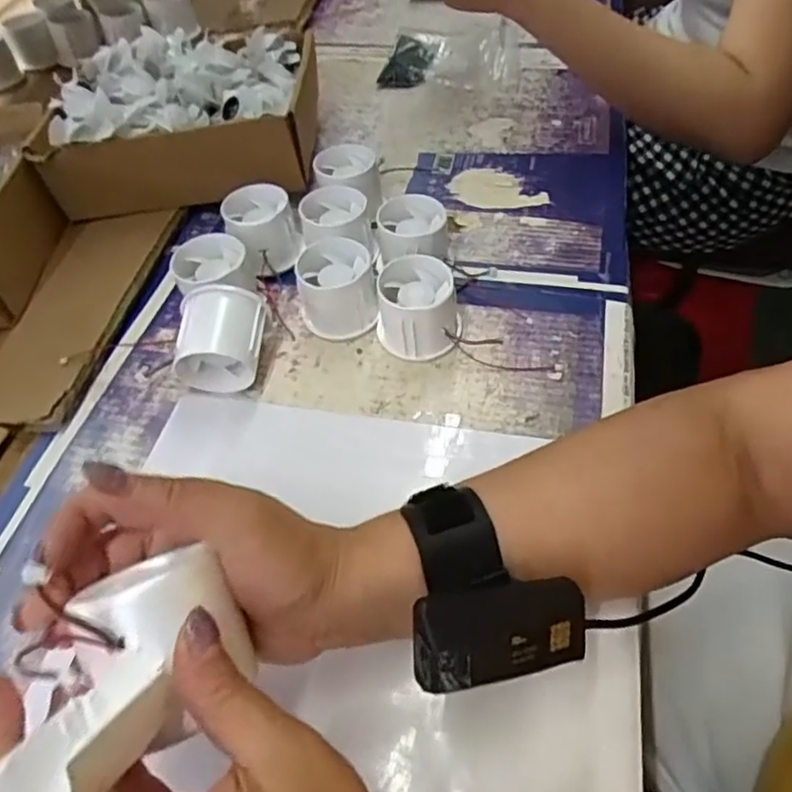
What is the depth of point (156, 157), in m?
0.52
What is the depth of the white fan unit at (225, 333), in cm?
41.7
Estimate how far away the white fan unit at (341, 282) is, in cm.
44.9
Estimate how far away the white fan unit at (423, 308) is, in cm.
43.4
